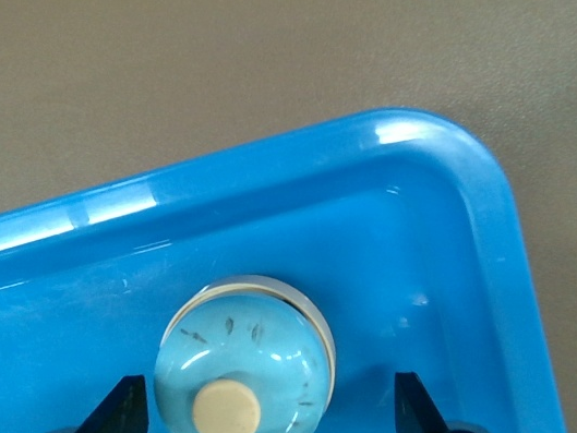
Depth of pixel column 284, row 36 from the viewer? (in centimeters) 16 centimeters
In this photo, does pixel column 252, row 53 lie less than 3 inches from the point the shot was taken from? No
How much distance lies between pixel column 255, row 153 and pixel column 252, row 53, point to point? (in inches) 2 inches
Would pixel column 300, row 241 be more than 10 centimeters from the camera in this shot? Yes
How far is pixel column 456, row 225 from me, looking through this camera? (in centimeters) 13 centimeters
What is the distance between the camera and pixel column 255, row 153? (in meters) 0.13 meters
